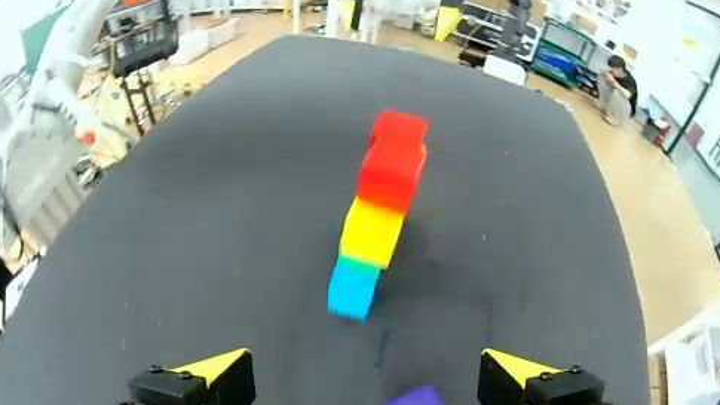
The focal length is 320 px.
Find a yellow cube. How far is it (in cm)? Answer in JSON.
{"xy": [373, 226], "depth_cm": 17.4}
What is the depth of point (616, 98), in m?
2.46
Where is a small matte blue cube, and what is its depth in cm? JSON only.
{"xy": [354, 284], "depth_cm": 21.2}
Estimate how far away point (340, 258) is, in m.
0.21
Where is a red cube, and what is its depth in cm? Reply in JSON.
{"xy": [392, 166], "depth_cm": 16.0}
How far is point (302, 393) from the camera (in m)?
0.19
